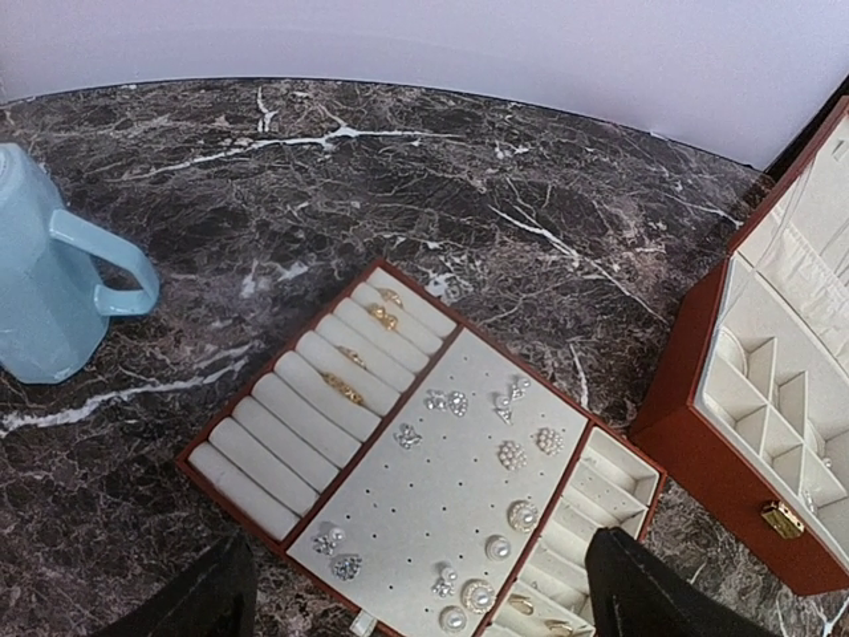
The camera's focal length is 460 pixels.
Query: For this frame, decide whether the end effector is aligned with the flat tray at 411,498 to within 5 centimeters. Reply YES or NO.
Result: NO
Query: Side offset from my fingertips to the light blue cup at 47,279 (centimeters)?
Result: 16.3 centimeters left, approximately.
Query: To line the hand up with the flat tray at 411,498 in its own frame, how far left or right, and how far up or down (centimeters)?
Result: It's 0.4 centimeters left and 6.4 centimeters down.
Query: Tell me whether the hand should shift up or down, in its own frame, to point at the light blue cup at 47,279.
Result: Shift up.
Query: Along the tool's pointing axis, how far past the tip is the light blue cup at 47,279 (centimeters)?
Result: 8.5 centimeters more.
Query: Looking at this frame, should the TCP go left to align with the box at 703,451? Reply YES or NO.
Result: NO
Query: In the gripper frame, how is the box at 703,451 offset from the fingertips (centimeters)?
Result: Move the gripper 16.8 centimeters right, 7.5 centimeters down and 11.2 centimeters forward.
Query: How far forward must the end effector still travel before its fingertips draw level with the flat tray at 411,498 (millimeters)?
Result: The flat tray at 411,498 is 82 millimeters ahead.
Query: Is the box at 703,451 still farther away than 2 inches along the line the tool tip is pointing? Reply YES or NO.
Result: YES
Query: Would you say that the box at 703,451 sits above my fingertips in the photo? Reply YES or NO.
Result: YES.
